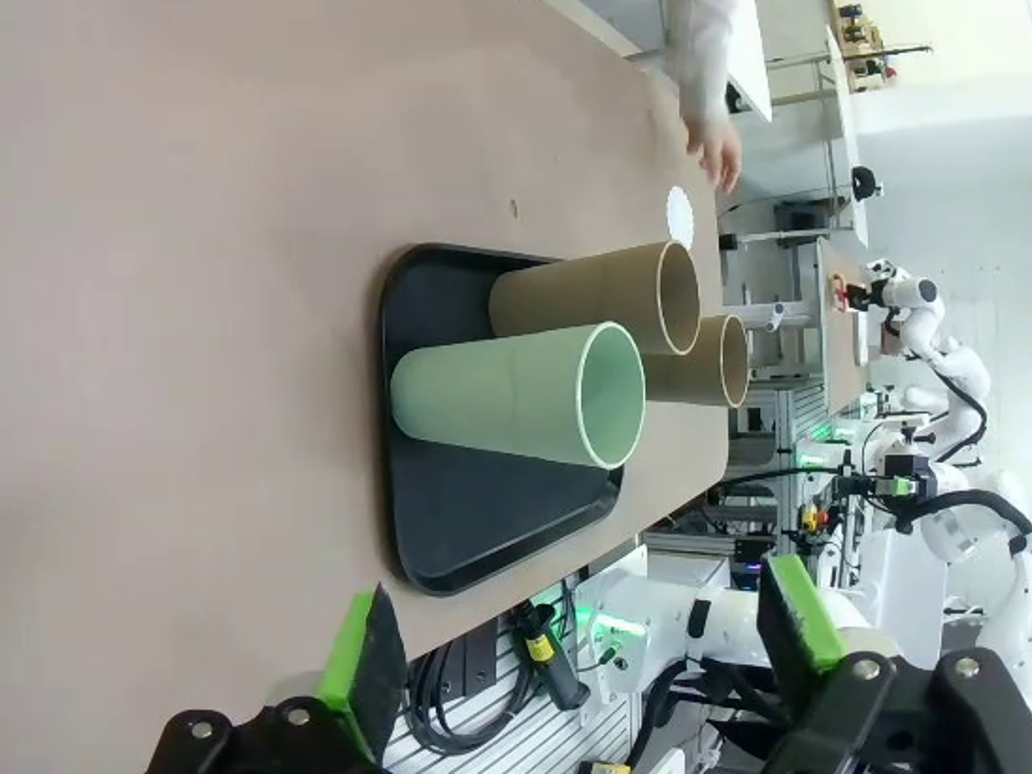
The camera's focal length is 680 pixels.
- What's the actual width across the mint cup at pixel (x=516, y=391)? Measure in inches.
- About 2.9 inches.
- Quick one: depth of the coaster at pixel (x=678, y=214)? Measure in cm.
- About 95.0 centimeters.
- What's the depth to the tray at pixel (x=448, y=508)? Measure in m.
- About 0.504 meters.
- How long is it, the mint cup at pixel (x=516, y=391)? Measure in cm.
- About 17.2 centimeters.
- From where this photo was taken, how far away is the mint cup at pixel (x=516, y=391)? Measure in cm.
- About 39.4 centimeters.
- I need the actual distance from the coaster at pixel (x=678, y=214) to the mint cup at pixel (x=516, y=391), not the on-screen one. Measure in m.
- About 0.620 meters.
